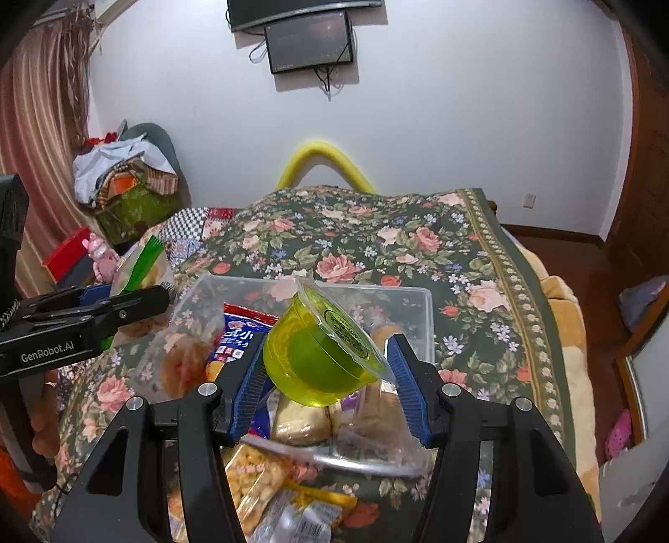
Tell me the distance between the surface at (502, 176) and the surface at (253, 211). Use millimeters. 1342 millimetres
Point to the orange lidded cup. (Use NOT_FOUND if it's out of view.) NOT_FOUND
